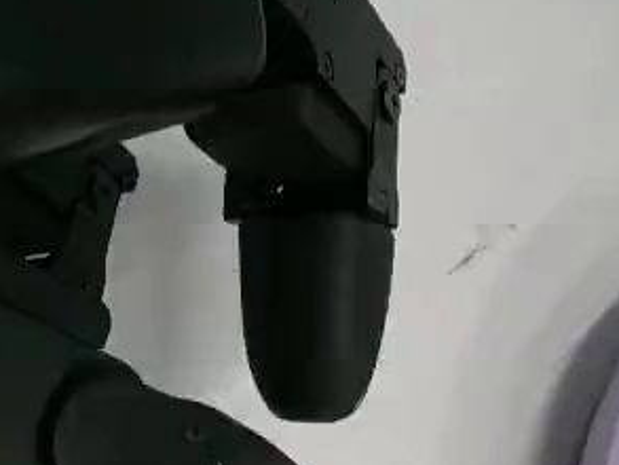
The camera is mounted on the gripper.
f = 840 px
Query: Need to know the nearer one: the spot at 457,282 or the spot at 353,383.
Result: The spot at 353,383
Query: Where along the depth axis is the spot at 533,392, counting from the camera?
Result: 23.7 centimetres
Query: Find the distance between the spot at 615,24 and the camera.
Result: 27.6 centimetres
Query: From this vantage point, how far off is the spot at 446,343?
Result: 22.4 centimetres
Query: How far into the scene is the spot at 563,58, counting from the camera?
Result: 26.2 centimetres
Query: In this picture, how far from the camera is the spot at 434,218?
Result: 22.8 centimetres
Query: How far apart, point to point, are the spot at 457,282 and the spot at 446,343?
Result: 1.7 centimetres
